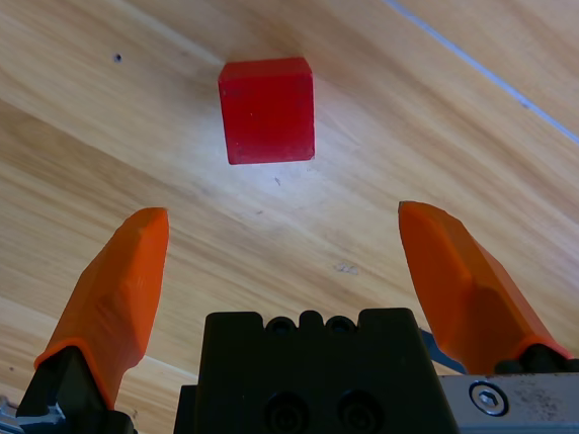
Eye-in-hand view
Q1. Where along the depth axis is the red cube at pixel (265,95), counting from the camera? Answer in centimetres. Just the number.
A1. 16.9

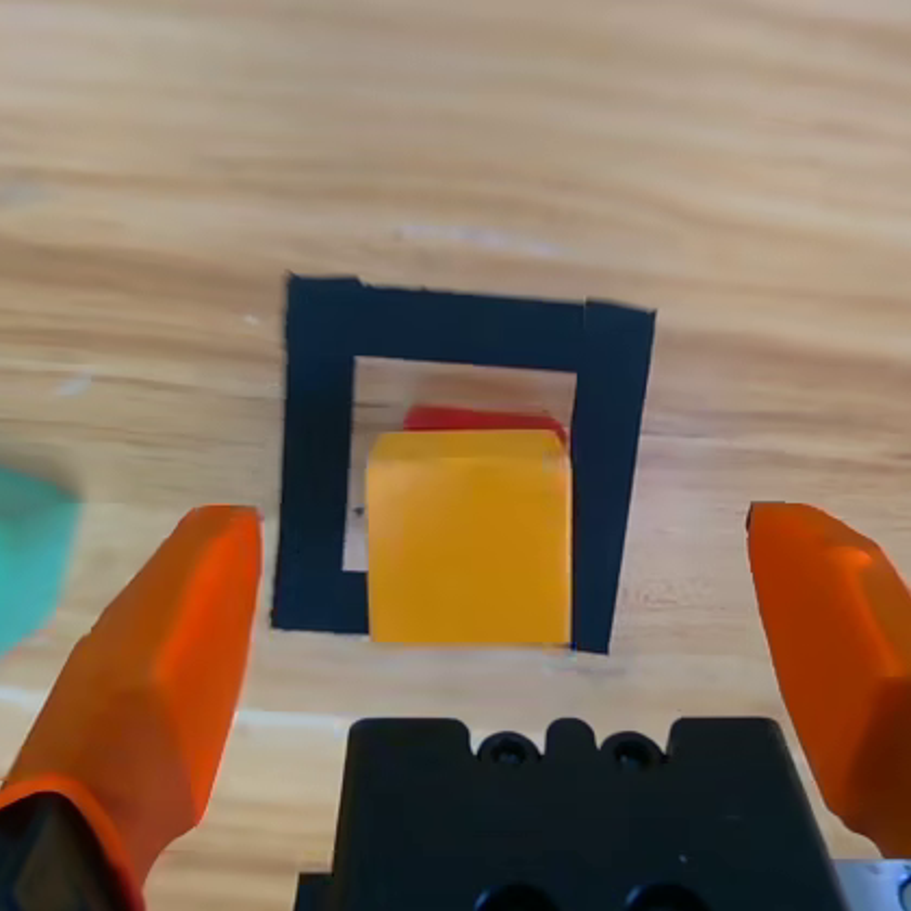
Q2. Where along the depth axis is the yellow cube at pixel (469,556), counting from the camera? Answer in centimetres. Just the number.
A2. 16.8

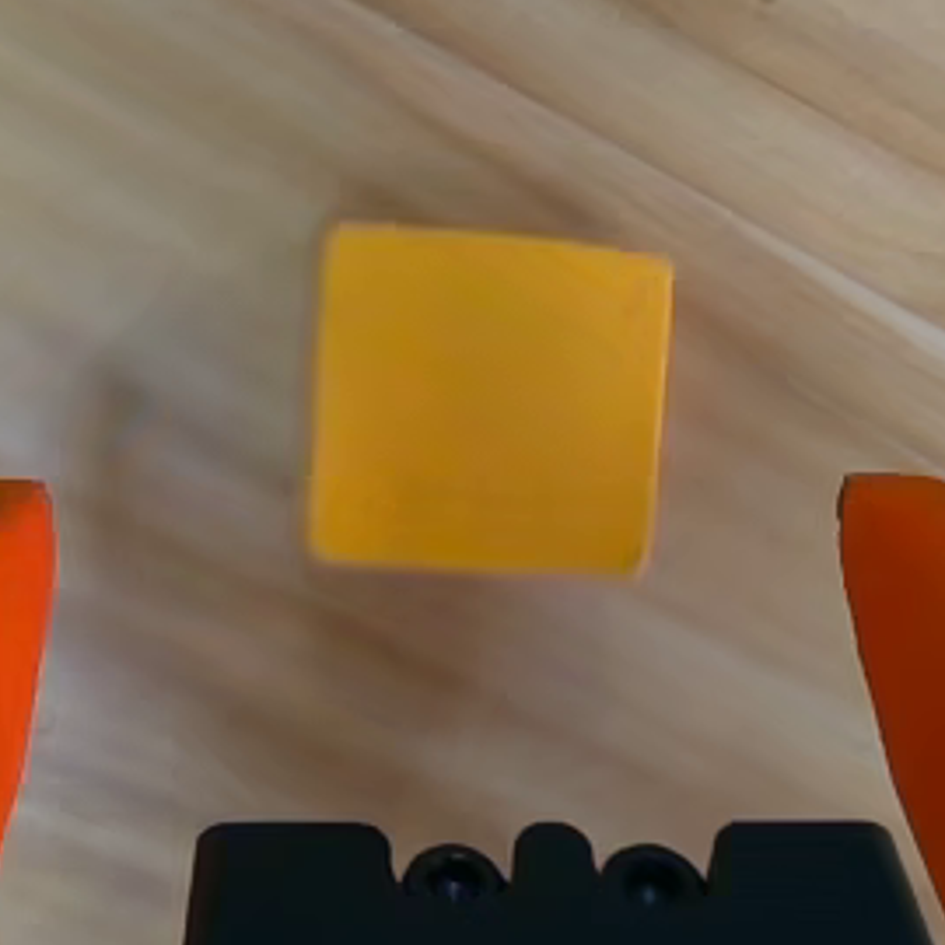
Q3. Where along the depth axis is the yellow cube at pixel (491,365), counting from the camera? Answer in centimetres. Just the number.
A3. 15.6

